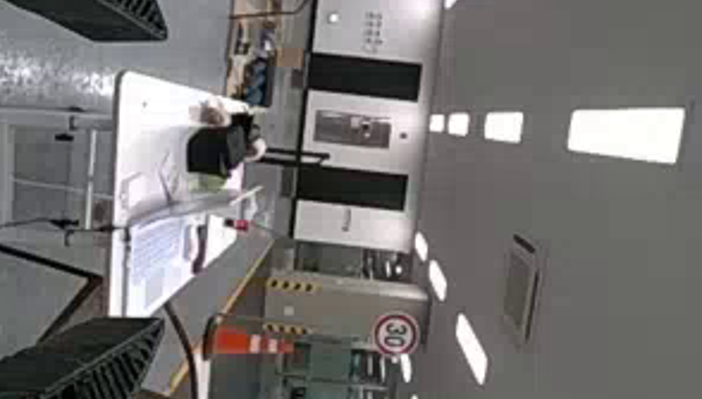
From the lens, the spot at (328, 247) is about 9.69 metres away.
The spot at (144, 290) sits 1.26 metres from the camera.
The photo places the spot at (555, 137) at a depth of 3.89 metres.
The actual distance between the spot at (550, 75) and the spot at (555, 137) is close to 0.55 metres.
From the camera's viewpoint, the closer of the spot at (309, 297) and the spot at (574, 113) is the spot at (574, 113).
